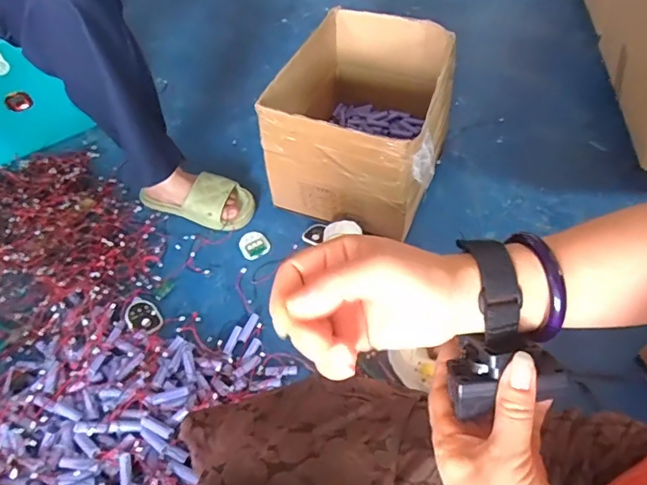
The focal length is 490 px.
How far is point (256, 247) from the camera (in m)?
0.94
